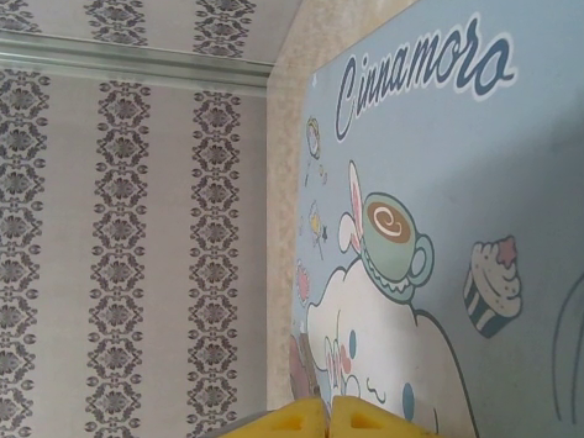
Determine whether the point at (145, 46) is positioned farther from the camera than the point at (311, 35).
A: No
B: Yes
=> B
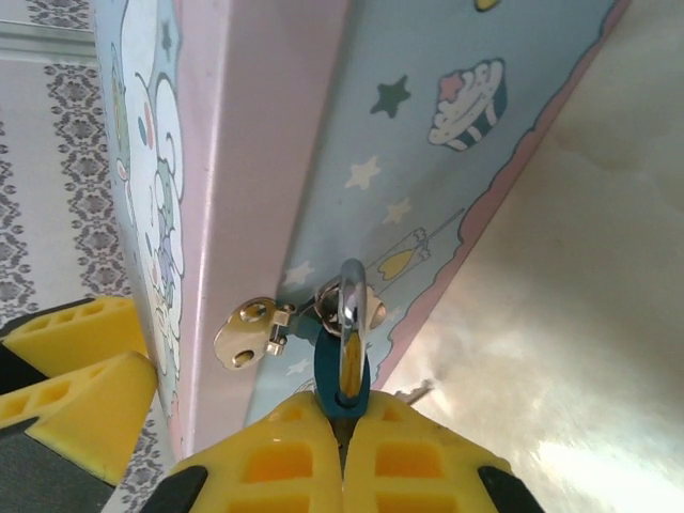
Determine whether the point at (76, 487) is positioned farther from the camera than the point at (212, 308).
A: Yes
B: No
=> A
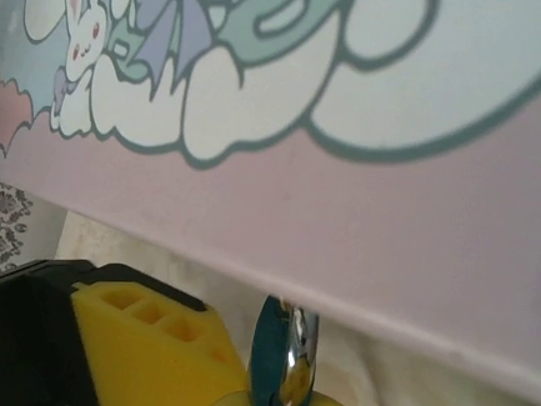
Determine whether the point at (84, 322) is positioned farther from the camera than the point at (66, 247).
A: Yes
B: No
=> B
